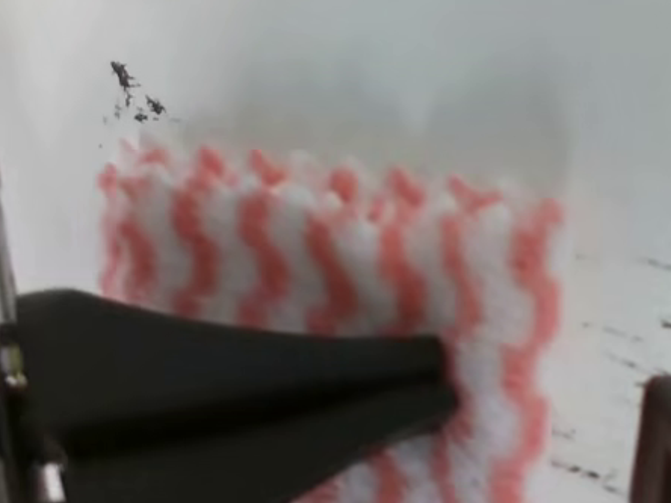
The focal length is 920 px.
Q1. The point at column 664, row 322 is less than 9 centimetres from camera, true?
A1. No

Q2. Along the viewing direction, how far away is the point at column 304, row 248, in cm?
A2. 18.1 centimetres

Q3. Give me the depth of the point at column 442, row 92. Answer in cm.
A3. 17.4 centimetres

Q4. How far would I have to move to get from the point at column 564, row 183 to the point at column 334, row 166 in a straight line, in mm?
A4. 45 millimetres

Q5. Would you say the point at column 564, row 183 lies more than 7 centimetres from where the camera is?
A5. Yes

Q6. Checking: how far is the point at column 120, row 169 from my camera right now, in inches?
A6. 7.8 inches

